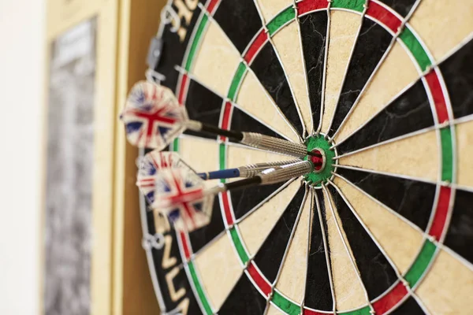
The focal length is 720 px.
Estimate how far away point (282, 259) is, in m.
0.53
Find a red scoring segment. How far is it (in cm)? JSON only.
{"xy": [437, 96], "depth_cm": 44.0}
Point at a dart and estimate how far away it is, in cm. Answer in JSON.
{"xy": [173, 120], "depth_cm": 44.1}
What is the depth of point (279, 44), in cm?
54.0
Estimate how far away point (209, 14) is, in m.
0.60
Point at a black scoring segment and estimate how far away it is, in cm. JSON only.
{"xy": [314, 56], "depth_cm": 51.3}
